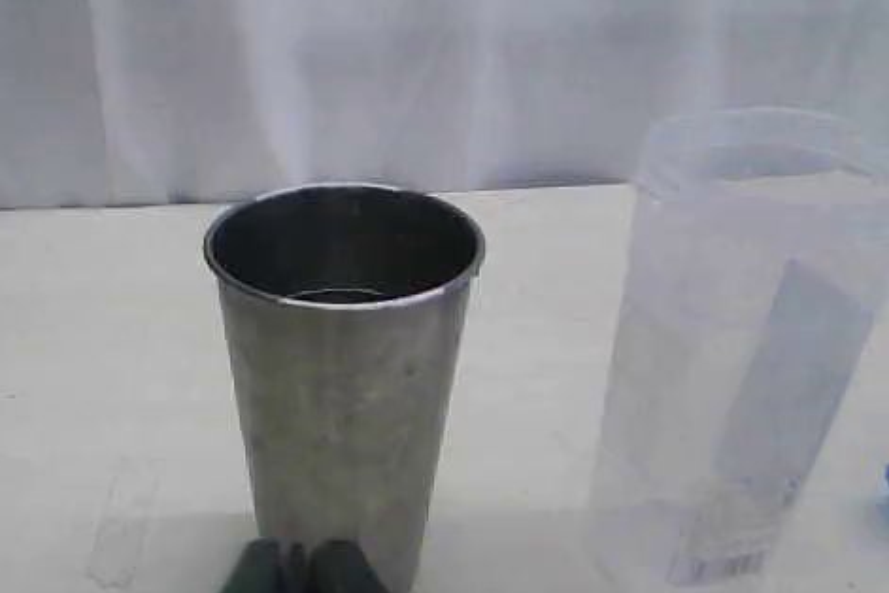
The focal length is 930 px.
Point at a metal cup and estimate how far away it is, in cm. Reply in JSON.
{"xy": [346, 371], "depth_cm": 27.3}
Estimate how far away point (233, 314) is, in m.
0.279
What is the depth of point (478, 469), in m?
0.423
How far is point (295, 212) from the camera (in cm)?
32.9
